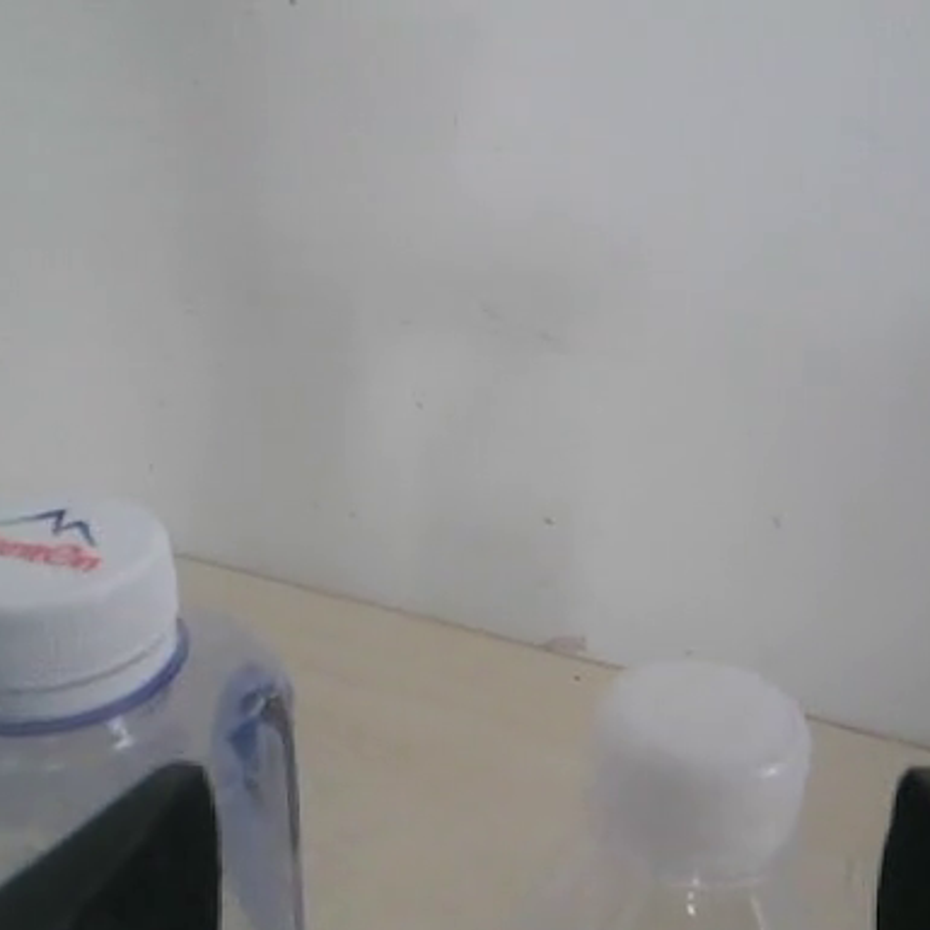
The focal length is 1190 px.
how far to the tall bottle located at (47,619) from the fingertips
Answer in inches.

2.9 in

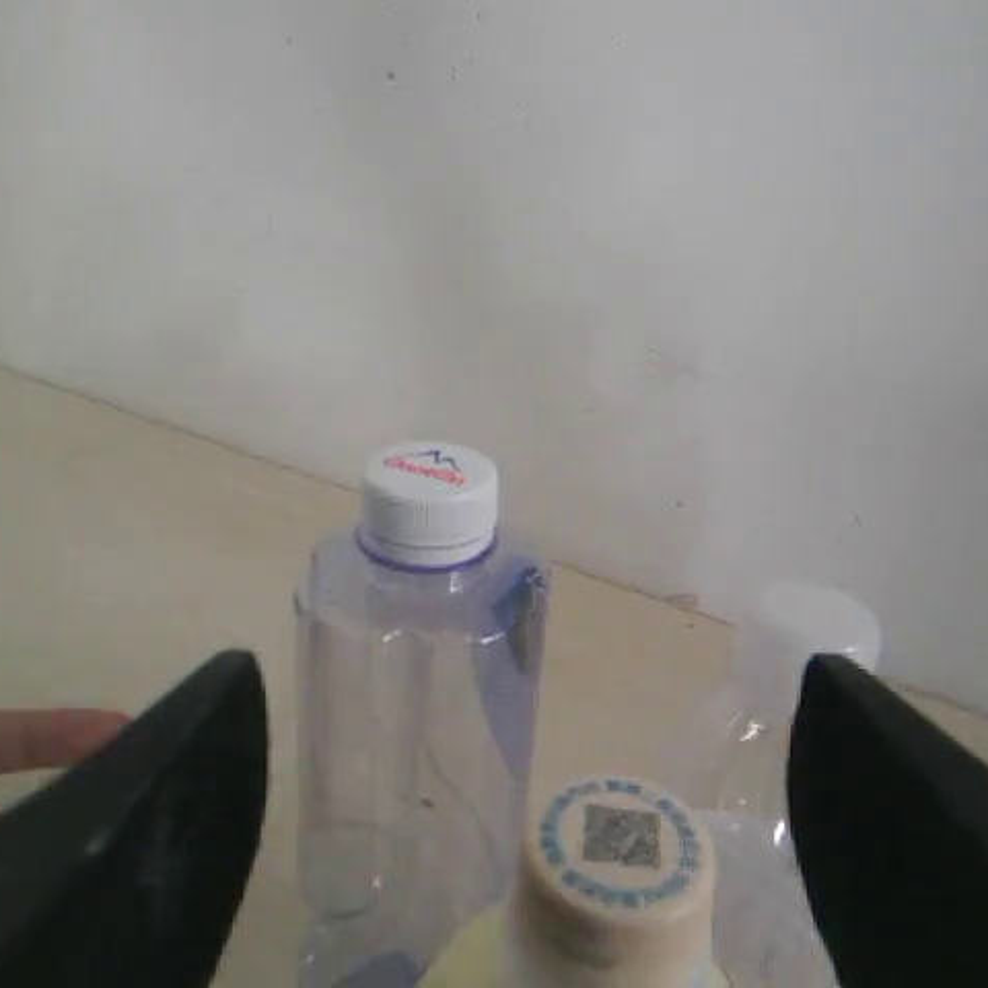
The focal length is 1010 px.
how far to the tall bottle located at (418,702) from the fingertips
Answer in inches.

5.0 in

